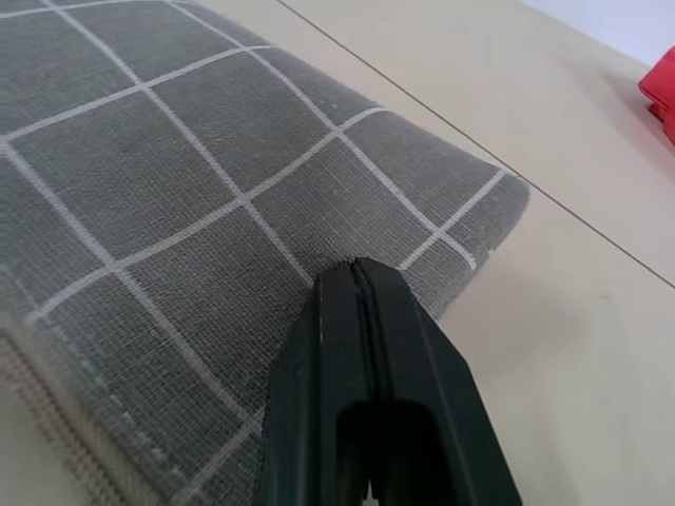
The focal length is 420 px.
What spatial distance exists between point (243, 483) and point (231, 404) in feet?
0.04

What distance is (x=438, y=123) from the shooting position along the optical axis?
231mm

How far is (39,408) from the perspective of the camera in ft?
0.24

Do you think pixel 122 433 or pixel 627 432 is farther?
pixel 627 432

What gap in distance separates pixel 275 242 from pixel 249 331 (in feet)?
0.07

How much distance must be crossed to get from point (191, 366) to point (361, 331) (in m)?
0.03

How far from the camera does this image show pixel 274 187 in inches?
4.07

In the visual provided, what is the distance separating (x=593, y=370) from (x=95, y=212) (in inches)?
5.71

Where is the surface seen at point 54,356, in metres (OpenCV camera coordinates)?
(-0.050, 0.019, 0.074)

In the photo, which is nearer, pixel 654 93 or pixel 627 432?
pixel 627 432

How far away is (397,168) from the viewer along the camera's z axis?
116 mm

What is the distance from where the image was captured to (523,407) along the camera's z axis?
112mm

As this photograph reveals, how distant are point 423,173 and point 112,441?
3.75 inches

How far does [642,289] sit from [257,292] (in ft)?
0.54

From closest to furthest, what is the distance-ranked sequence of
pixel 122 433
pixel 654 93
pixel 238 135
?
pixel 122 433 < pixel 238 135 < pixel 654 93

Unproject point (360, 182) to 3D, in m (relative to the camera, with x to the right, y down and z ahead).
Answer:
(0.008, -0.018, 0.110)

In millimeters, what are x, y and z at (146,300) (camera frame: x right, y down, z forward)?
(-36, 10, 81)

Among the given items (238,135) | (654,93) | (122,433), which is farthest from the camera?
(654,93)

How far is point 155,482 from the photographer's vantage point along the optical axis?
0.220 ft

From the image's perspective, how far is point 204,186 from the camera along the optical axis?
0.10 metres

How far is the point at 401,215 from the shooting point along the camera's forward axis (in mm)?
107

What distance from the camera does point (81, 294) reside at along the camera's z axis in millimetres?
79

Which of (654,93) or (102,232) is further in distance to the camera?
(654,93)
